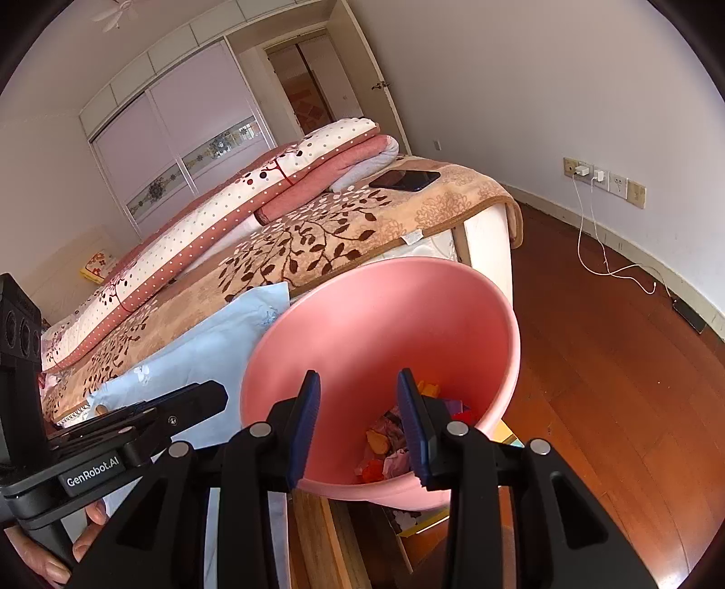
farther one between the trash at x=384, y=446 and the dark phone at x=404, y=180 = the dark phone
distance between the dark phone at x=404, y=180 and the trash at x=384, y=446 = 0.459 m
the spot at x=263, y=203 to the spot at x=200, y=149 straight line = 2.230 m
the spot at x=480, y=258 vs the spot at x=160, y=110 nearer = the spot at x=480, y=258
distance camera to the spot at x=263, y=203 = 0.599 m
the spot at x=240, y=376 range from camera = 0.286 m
